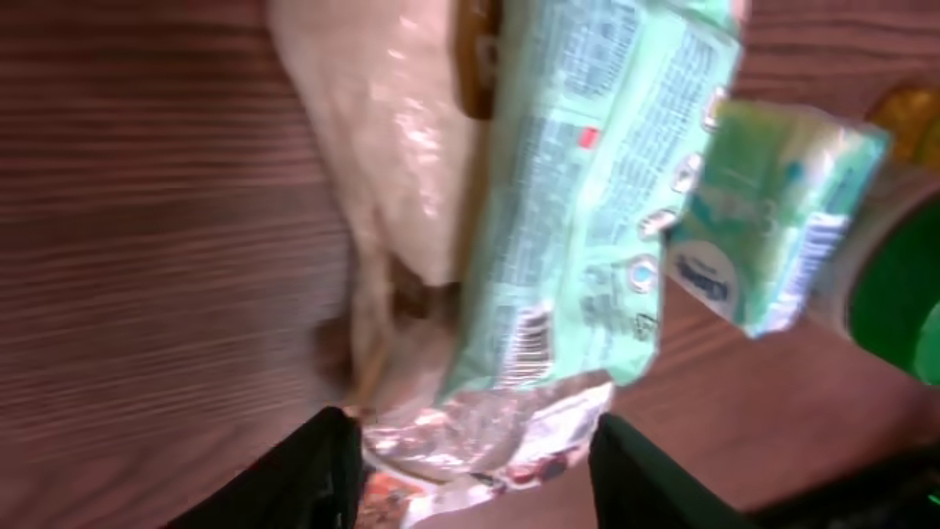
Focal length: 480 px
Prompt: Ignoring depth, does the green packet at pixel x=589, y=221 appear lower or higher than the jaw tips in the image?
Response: higher

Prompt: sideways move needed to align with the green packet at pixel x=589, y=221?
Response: 3.4 cm to the right

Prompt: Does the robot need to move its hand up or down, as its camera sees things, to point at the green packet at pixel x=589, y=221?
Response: up

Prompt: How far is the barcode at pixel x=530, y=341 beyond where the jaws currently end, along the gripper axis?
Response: 4.4 cm

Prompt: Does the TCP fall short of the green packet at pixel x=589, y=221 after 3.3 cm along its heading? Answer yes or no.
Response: yes

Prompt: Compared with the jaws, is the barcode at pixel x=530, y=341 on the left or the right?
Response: right

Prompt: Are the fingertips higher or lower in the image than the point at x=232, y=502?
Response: higher

